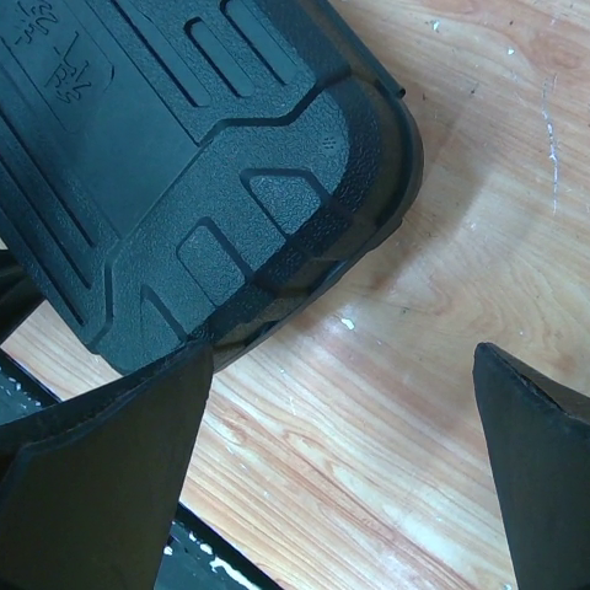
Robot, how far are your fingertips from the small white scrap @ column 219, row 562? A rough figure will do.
7 in.
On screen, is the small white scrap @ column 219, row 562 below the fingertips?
Yes.
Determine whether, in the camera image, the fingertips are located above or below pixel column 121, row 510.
Above.
